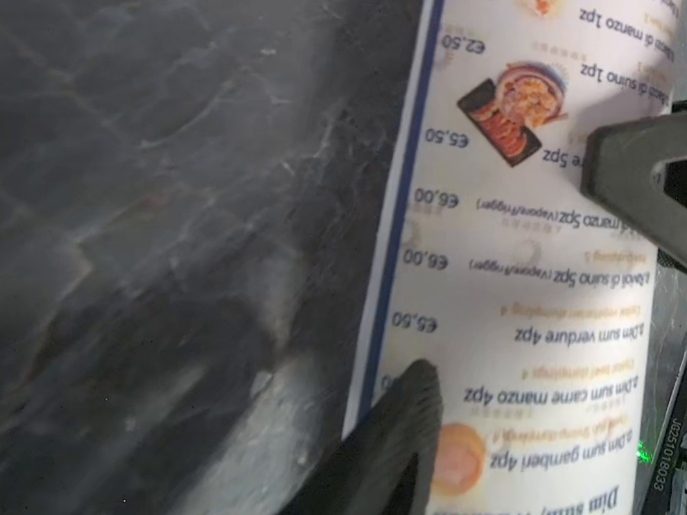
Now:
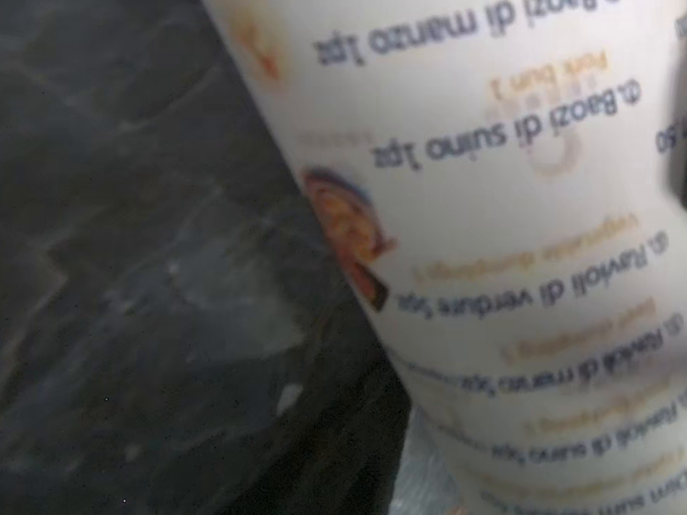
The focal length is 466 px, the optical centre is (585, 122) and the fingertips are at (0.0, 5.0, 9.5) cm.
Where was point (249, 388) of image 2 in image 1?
[229, 371]
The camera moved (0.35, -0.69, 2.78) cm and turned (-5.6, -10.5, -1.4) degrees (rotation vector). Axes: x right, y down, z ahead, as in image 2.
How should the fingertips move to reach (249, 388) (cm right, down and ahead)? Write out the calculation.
Same point in image 1: (229, 371)
Lens distortion: small
Without the rotation = (229, 371) rotated by (5.6, 10.5, 1.4) degrees = (356, 286)
Parallax in x = 356 - 249 = 107 px
Pixels from centre = 356 - 585 = -229 px
Depth = (focal length * move right - pixels from centre * move ahead) / parallax = (466 * 0.35 - (-229) * 2.78) / 107 = (163.1 - (-636.62)) / 107 = 799.72 / 107 = 7.5 cm
Right of the camera ~ -5.4 cm
Down from the camera ~ 4.0 cm
Offset = (right, down, depth) - fingertips = (-5.4, 4.0, 7.5) - (0.0, 5.0, 9.5) = (-5.4, -1.0, -2.0) cm
Would closing now pinch that exact spot? no
